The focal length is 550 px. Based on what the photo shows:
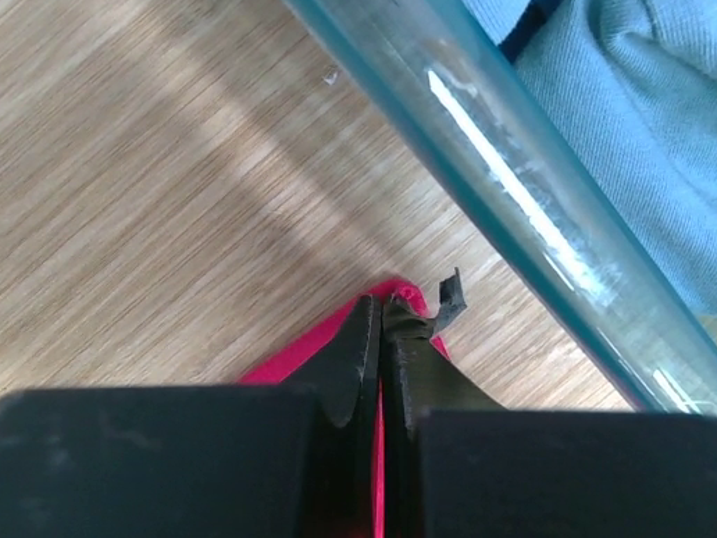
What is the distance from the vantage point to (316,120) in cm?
14.1

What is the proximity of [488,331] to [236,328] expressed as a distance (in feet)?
0.24

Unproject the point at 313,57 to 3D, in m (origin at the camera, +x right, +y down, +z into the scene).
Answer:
(-0.011, -0.053, 0.136)

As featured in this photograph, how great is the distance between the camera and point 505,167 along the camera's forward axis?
62mm

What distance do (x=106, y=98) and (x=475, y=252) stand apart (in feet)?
0.34

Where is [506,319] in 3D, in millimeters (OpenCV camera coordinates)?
(45, 15, 164)

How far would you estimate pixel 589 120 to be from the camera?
4.12 inches

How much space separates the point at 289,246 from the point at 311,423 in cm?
11.1

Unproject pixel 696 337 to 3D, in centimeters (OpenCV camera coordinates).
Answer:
(4.8, 1.0, 7.4)

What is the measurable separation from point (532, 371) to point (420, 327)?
0.205 ft

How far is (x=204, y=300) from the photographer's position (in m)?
0.15

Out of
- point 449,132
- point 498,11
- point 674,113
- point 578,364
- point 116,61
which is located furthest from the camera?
point 578,364

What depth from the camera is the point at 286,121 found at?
140 millimetres

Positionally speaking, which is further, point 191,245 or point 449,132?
point 191,245

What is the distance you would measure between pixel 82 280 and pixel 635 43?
0.14 meters

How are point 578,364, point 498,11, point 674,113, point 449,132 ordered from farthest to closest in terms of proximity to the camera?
point 578,364, point 674,113, point 498,11, point 449,132

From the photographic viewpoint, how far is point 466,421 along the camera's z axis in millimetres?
34

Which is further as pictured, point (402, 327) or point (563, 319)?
point (402, 327)

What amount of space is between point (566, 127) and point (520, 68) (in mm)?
15

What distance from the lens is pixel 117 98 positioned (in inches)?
5.24

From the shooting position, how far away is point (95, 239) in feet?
0.46

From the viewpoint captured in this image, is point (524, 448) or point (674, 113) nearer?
point (524, 448)

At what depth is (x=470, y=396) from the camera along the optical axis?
0.08 metres
